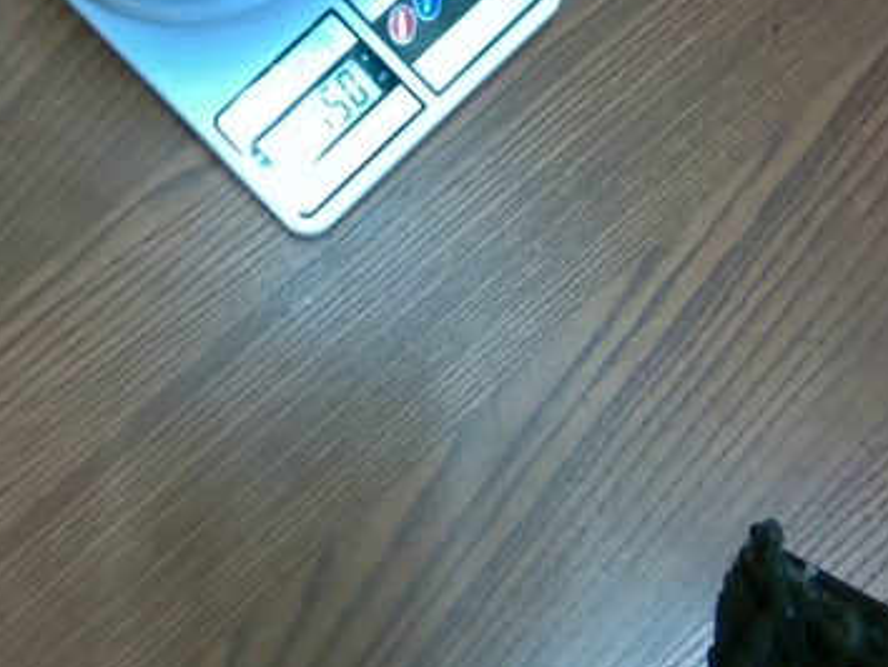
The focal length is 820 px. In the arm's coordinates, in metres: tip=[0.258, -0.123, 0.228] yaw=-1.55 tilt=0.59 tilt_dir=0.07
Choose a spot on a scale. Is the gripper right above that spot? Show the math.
Scale: pixel (317, 63)
Spot straight below the gripper: (361, 455)
Error right in the picture: about -0.018 m
Error up in the picture: about 0.156 m
Picture right, in the arm's axes = (cos(yaw), sin(yaw)) = (cos(-1.55), sin(-1.55)) = (0.021, -1.000)
Picture up, in the arm's axes = (-sin(yaw), cos(yaw)) = (1.000, 0.021)
Move = error right * picture right + error up * picture up = -0.018 * (0.021, -1.000) + 0.156 * (1.000, 0.021) = (0.156, 0.021) m
Target = tip + move = (0.258, -0.123) + (0.156, 0.021) = (0.414, -0.102) m
Length of the move = sqrt(0.156^2 + 0.021^2) = 0.157 m
Lined up (within 0.02 m)? 0.157 >= 0.02, so no
